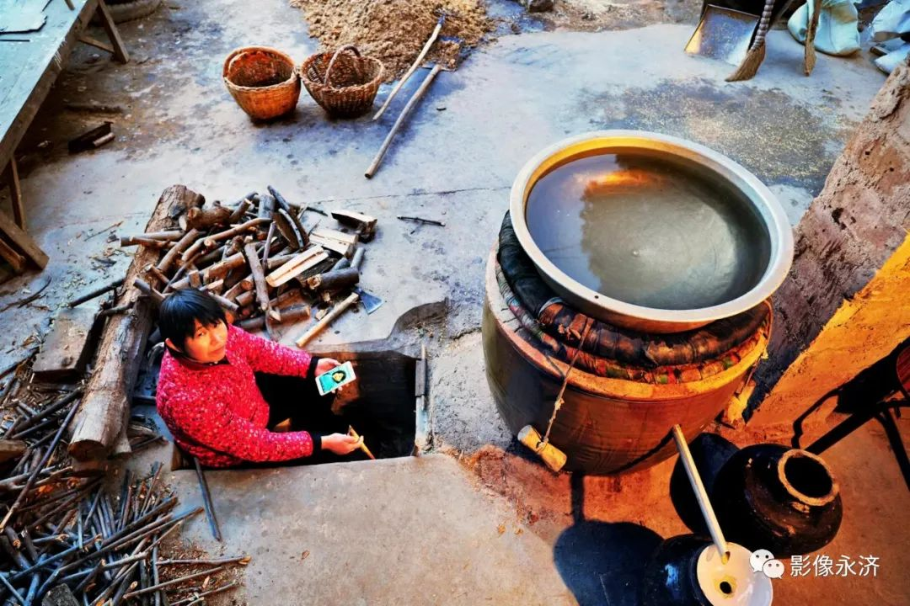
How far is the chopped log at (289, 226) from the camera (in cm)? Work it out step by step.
Endpoints: (275, 212), (304, 247)
True span ≈ 37.5 cm
Span in the image = sqrt((304 - 275)^2 + (247 - 212)^2) = 45 px
Focal length ≈ 530 px
Depth = focal length * true span / span in the image = 530 * 37.5 / 45 = 441.7 cm
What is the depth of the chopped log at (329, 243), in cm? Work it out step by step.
Endpoints: (309, 235), (355, 248)
True span ≈ 38.6 cm
Span in the image = sqrt((355 - 309)^2 + (248 - 235)^2) = 48 px
Depth = focal length * true span / span in the image = 530 * 38.6 / 48 = 426.2 cm
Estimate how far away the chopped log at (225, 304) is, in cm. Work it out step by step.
Endpoints: (207, 292), (238, 309)
True span ≈ 25.2 cm
Span in the image = sqrt((238 - 207)^2 + (309 - 292)^2) = 35 px
Depth = focal length * true span / span in the image = 530 * 25.2 / 35 = 381.6 cm
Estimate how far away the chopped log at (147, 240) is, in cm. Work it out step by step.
Endpoints: (118, 239), (169, 241)
True span ≈ 37.6 cm
Span in the image = sqrt((169 - 118)^2 + (241 - 239)^2) = 51 px
Depth = focal length * true span / span in the image = 530 * 37.6 / 51 = 390.7 cm
